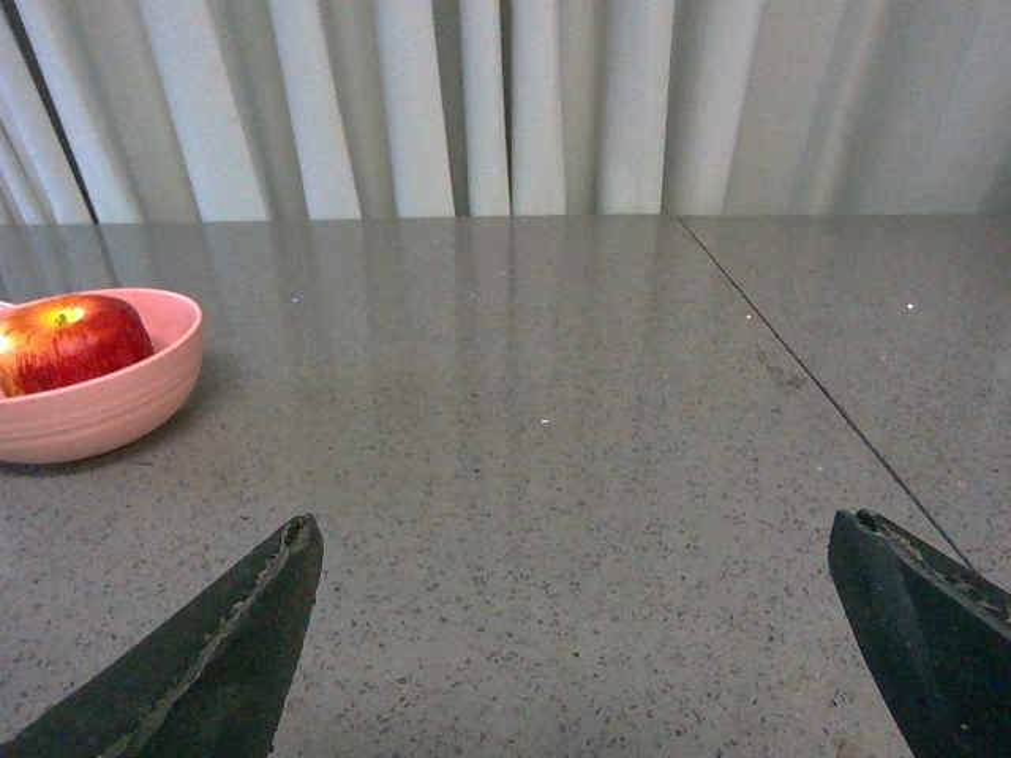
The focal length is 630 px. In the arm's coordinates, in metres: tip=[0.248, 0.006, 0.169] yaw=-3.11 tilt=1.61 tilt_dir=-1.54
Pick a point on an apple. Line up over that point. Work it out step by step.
Apple: at (71, 341)
Spot straight below the gripper: below the picture
Offset right in the picture: about -0.224 m
Offset up in the picture: about 0.200 m
Picture right, in the arm's axes = (cos(yaw), sin(yaw)) = (cos(-3.11), sin(-3.11)) = (-1.000, -0.032)
Picture up, in the arm's axes = (-sin(yaw), cos(yaw)) = (0.032, -1.000)
Move = offset right * picture right + offset up * picture up = -0.224 * (-1.000, -0.032) + 0.200 * (0.032, -1.000) = (0.230, -0.193) m
Target = tip + move = (0.248, 0.006) + (0.230, -0.193) = (0.478, -0.187) m
Distance to move = sqrt(0.230^2 + (-0.193)^2) = 0.300 m
Lined up to begin with (within 0.02 m)? 0.300 >= 0.02, so no
